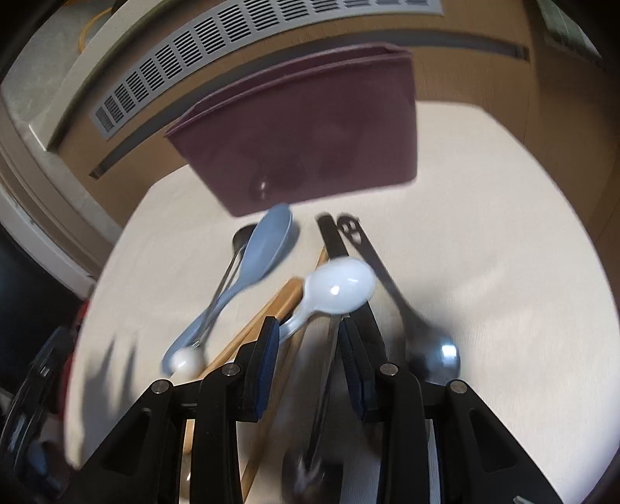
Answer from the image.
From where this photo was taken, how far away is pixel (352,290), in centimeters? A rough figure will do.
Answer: 12
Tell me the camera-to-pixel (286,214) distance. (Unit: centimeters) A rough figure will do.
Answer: 16
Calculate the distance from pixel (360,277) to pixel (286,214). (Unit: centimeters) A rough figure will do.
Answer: 7
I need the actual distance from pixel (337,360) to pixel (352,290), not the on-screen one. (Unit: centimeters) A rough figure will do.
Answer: 4
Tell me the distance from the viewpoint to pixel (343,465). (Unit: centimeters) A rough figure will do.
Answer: 8
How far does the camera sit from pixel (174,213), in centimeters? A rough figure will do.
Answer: 27
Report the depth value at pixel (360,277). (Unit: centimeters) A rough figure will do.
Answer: 12
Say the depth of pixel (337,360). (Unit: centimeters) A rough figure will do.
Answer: 12
